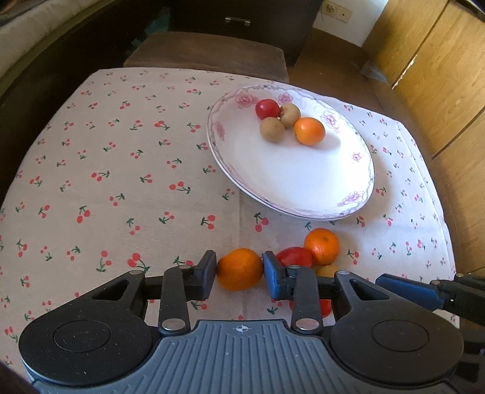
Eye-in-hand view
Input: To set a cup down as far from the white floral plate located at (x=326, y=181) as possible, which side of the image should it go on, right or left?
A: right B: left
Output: B: left
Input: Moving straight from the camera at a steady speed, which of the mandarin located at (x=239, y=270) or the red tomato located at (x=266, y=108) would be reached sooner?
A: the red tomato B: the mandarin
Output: B: the mandarin
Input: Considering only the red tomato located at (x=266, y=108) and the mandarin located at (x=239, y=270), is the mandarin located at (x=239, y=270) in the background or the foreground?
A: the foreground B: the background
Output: A: the foreground
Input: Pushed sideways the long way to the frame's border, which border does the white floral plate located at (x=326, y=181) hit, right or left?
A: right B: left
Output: B: left
